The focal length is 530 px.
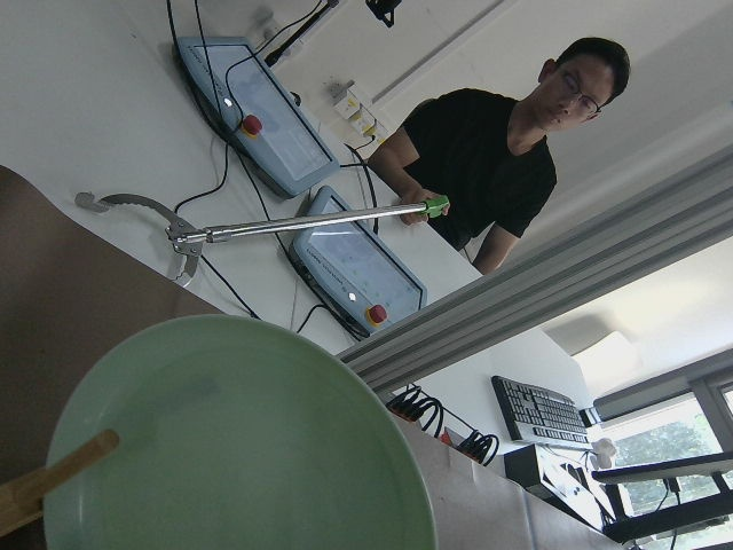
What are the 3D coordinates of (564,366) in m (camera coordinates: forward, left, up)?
(1.630, -0.602, -0.269)

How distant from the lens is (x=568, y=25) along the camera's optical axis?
7.080ft

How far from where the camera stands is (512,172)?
1531mm

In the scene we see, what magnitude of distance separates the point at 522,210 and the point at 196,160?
42.40 inches

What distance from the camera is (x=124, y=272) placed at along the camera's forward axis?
1.486ft

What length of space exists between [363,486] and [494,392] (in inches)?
37.69

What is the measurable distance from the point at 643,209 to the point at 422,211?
0.766m

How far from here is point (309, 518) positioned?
25.8cm

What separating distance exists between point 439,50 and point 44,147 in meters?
1.983

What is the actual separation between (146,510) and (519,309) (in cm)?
32.9

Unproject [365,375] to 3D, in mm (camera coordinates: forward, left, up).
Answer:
(539, 1, -98)

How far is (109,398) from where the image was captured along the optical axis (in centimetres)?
25.1

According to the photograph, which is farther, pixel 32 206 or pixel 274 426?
pixel 32 206

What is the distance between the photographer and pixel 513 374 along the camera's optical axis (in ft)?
4.281

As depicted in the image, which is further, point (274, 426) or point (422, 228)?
point (422, 228)

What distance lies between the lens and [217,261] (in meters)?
0.698

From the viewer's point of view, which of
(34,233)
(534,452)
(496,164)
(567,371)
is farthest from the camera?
(567,371)

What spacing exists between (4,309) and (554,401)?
50.27 inches

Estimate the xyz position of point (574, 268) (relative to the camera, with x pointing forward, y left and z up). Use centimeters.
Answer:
(43.0, -16.7, 0.8)

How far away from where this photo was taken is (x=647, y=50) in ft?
7.024

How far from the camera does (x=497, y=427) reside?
1.096 meters

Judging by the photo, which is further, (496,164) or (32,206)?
(496,164)

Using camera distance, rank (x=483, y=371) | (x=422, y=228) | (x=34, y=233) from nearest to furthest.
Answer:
(x=34, y=233), (x=483, y=371), (x=422, y=228)
